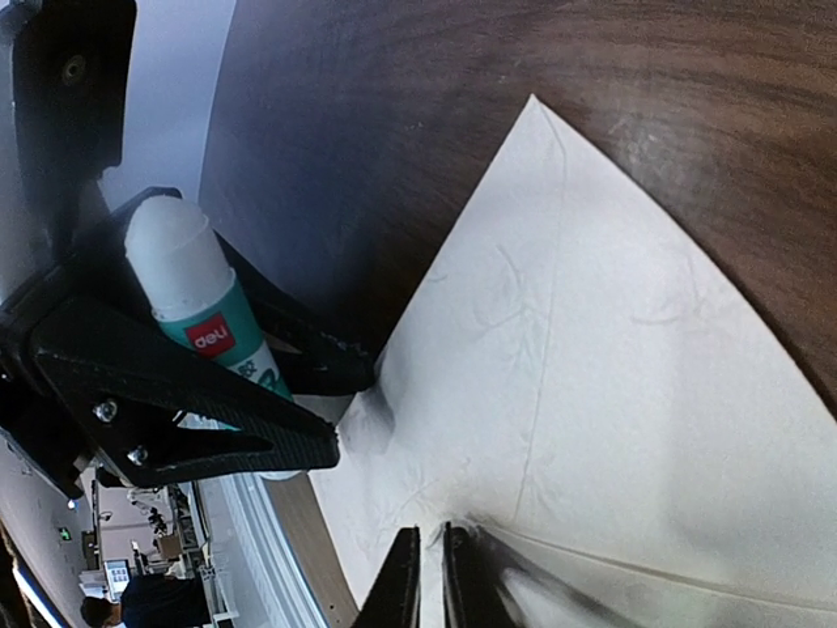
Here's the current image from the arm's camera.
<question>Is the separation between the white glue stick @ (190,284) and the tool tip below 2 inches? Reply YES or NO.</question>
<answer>NO</answer>
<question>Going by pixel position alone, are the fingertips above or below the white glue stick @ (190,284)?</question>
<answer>below</answer>
